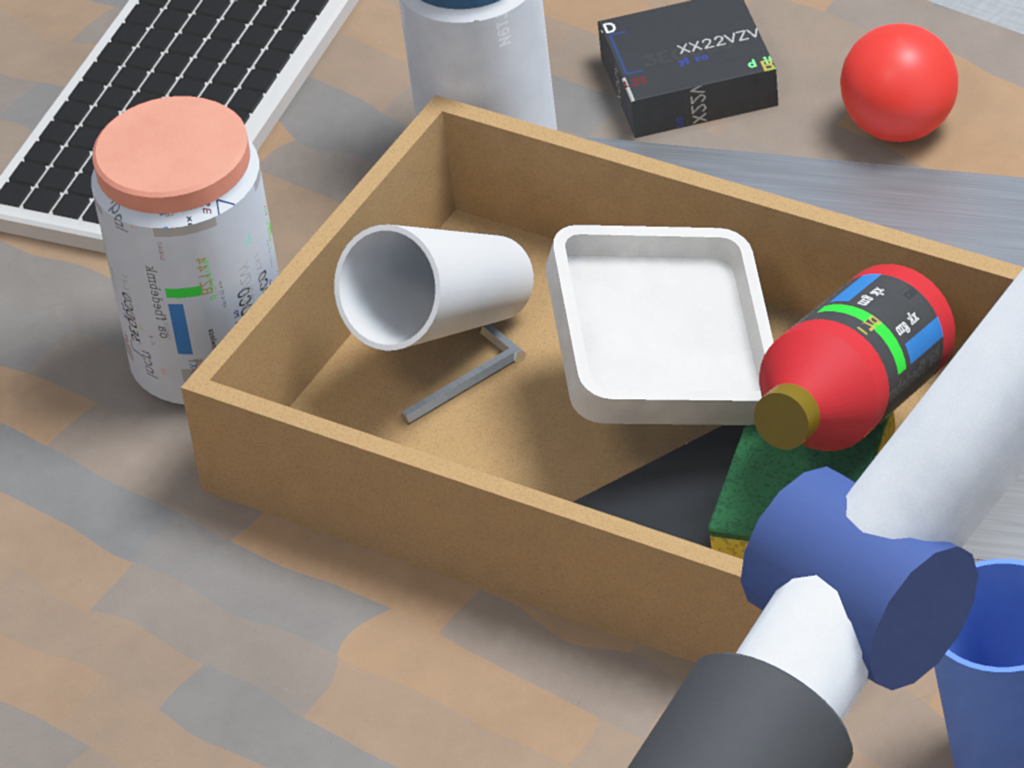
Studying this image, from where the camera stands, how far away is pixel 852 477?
2.104 meters

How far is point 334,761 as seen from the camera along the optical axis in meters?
2.042

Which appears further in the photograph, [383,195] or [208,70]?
[208,70]

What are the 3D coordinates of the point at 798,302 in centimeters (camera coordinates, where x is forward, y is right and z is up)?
(223.8, 15.5, 4.4)

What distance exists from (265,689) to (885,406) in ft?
1.124

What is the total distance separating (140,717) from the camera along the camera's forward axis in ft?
6.812

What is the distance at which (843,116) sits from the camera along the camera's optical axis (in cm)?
236.9

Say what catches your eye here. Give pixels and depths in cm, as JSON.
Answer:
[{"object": "box", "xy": [687, 64], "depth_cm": 237.1}, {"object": "bottle", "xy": [853, 360], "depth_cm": 204.6}]

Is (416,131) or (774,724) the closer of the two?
(774,724)

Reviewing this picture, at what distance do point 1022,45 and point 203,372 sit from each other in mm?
556

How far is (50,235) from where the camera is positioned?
92.41 inches

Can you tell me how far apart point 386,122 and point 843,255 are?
1.101ft

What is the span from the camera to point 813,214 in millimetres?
2194

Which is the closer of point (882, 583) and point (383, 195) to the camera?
point (882, 583)

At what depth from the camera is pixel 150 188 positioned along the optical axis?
7.021 feet

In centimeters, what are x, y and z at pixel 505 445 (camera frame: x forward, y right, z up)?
(219.1, -0.3, -3.3)

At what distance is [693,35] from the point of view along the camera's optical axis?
7.840 feet

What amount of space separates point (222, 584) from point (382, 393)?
156 millimetres
